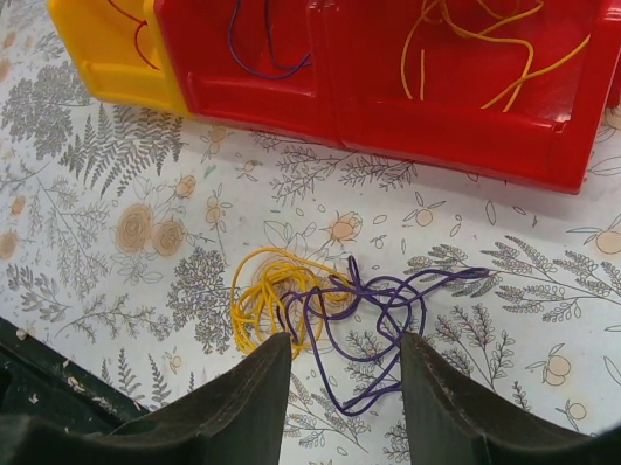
Is the tool tip left of the yellow bin seen at 97,34?
no

How far should I advance the hand so its fingertips are level with the yellow bin seen at 97,34? Round it.
Something like 0.28 m.

